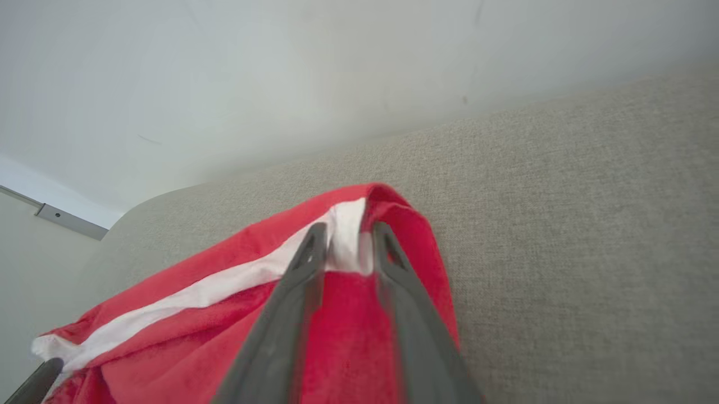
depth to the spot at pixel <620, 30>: 203 mm
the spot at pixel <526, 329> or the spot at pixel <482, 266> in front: the spot at pixel <526, 329>
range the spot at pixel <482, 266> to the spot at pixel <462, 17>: 194 mm
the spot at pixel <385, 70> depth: 260 mm
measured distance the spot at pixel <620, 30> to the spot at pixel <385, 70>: 188 mm
